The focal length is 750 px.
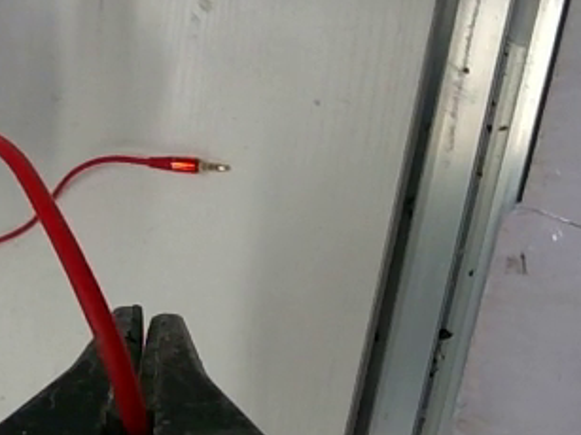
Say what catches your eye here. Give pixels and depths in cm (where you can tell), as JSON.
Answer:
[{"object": "plug", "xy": [188, 167], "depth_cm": 34.7}, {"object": "cable", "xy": [36, 191]}]

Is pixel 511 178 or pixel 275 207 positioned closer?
pixel 511 178

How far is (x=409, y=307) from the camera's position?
32.9 cm

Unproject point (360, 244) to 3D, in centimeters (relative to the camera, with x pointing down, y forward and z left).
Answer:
(1.2, 32.9, -2.9)

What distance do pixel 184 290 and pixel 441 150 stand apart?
13.8 cm

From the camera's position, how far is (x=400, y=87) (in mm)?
313

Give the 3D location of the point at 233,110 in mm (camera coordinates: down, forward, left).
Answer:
(-48, 339, 26)

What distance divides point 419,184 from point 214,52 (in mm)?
108

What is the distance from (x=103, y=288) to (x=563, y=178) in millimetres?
222

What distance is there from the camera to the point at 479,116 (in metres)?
0.307

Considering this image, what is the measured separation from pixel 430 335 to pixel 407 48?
12.0 cm

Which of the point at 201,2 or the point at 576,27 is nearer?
the point at 576,27

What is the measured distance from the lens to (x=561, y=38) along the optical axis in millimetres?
290

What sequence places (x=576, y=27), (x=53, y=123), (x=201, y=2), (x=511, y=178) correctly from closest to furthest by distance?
(x=576, y=27)
(x=511, y=178)
(x=201, y=2)
(x=53, y=123)

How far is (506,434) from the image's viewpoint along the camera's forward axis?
319mm

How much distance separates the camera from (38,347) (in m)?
0.402

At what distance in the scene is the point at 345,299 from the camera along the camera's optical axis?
336 millimetres

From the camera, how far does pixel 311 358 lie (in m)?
0.345
